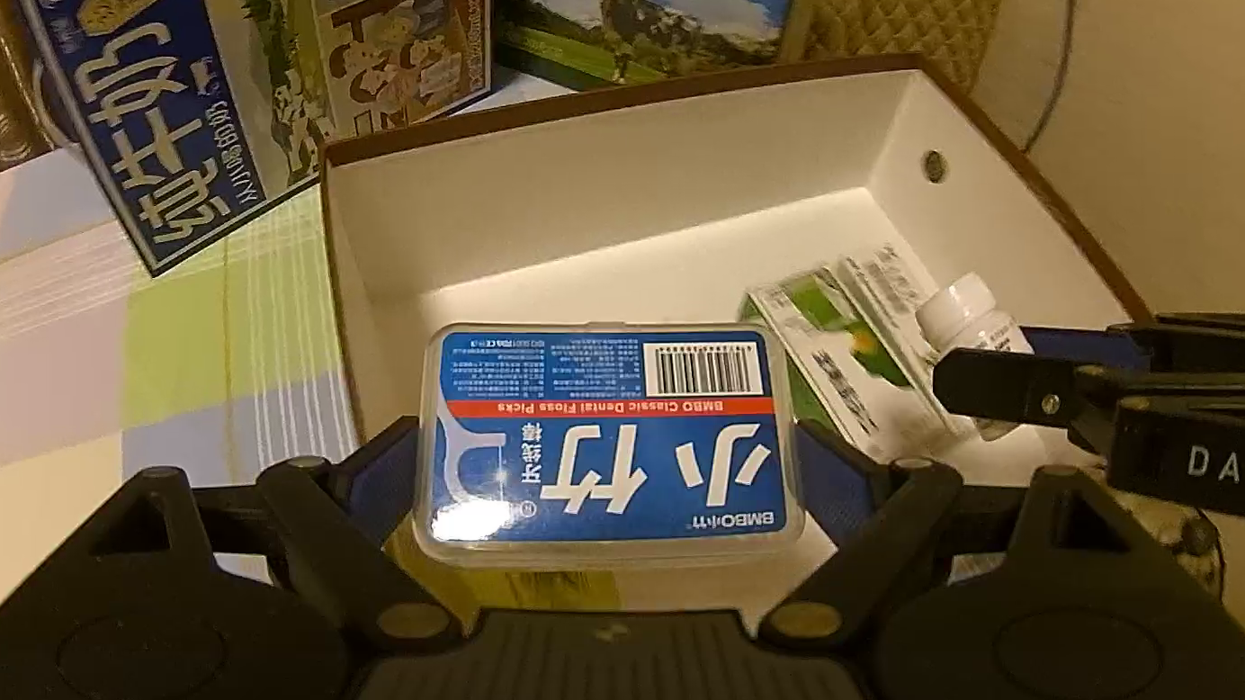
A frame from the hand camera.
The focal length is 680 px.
Is the blue plastic floss-pick case @ 604,442 supposed to come closer to the camera or go farther from the camera to get to the white open box @ 627,181? Answer: farther
To land on the white open box @ 627,181, should the blue plastic floss-pick case @ 604,442 move up or down on screen? Answer: up
